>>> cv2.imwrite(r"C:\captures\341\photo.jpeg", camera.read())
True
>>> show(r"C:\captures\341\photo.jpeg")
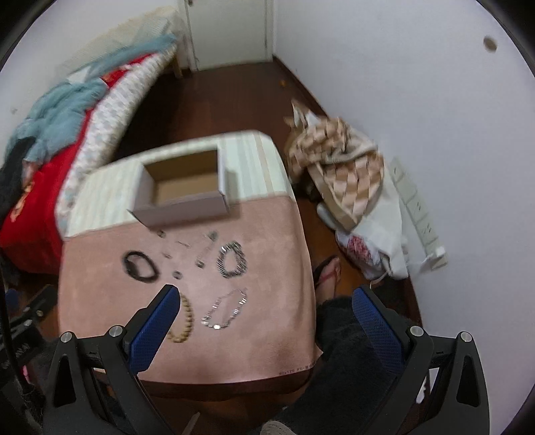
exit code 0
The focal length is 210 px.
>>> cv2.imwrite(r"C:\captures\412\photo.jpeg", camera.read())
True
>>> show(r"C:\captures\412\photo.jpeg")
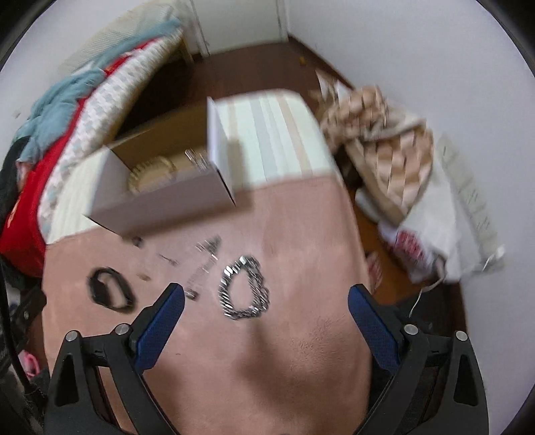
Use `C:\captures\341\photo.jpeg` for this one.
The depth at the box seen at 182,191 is 42 cm.
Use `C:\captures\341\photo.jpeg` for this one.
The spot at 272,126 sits 120 cm from the camera.
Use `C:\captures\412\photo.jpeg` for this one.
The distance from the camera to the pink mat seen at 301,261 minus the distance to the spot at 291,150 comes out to -5 cm.
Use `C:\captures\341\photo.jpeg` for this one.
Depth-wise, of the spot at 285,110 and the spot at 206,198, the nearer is the spot at 206,198.
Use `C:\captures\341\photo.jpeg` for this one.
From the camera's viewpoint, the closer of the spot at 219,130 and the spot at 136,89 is the spot at 136,89.
